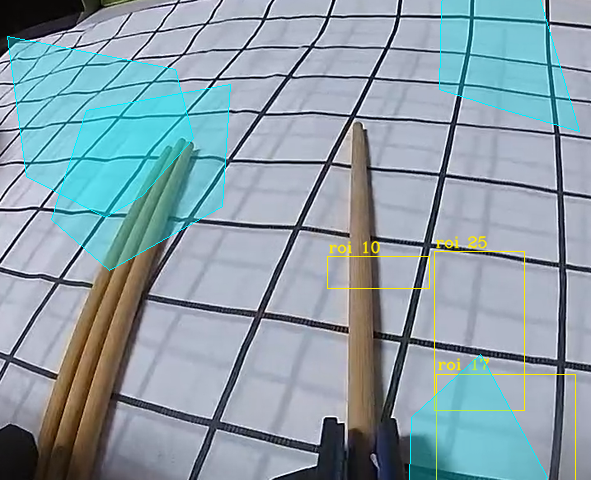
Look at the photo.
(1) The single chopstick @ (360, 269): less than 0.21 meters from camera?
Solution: yes
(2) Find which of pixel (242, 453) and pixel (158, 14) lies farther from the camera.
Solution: pixel (158, 14)
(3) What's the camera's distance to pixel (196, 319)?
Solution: 0.165 meters
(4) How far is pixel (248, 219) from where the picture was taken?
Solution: 0.195 meters
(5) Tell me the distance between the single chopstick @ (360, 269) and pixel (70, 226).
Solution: 0.138 meters
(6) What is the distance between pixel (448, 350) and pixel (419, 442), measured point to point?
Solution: 0.030 meters
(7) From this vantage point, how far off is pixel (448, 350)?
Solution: 0.139 meters
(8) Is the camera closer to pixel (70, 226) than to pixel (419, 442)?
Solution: no
